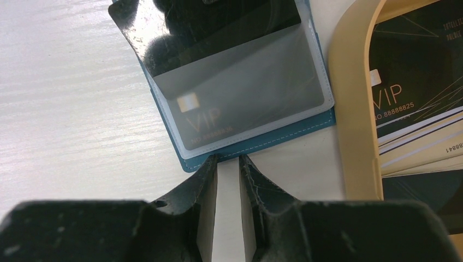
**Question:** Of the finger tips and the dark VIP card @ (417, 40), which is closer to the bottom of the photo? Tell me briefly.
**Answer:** The finger tips are nearer the bottom of the photo than the dark VIP card @ (417, 40).

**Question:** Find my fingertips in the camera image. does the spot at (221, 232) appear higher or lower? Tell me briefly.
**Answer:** In the camera image, the spot at (221, 232) appears lower than the fingertips.

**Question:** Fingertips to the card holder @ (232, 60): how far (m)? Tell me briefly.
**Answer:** Looks like 0.060 metres.

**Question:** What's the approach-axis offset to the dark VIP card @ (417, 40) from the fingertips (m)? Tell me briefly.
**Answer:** 0.039 metres along the approach axis.

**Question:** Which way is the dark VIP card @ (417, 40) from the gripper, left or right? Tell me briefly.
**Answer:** Right, judging by the image.

